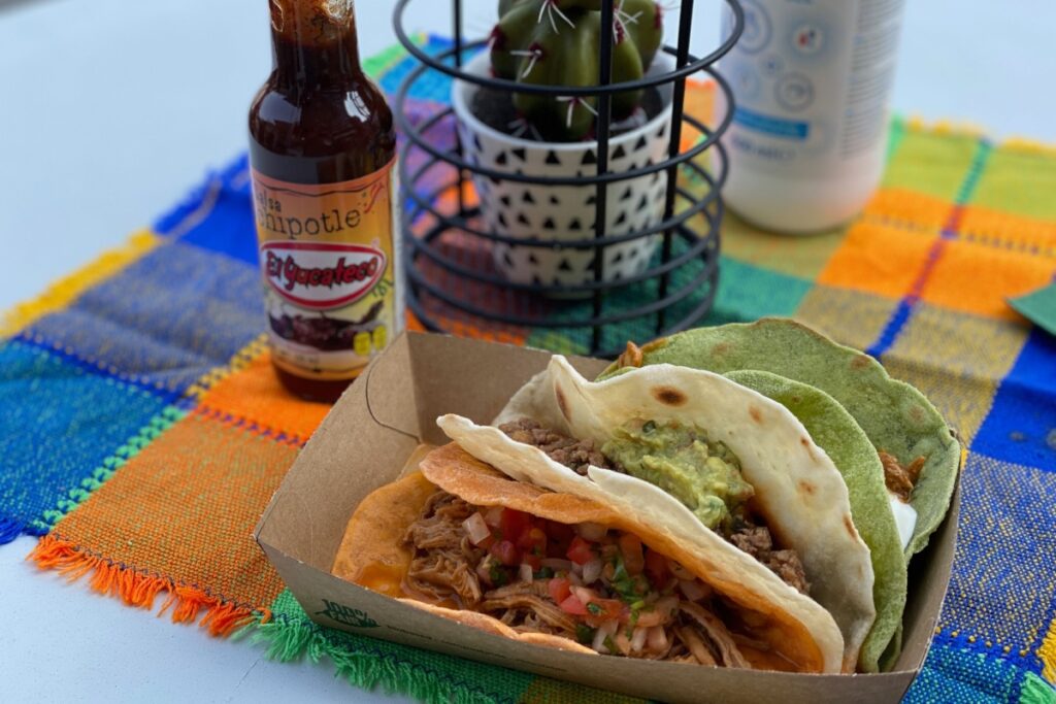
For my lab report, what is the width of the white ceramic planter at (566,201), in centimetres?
9.3 cm
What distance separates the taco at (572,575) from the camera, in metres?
0.498 m
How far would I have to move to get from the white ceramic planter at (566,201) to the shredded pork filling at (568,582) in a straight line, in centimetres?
17.6 cm
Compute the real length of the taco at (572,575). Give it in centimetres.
14.3 cm
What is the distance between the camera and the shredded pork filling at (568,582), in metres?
0.497 m
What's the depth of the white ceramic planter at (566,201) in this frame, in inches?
24.6 in
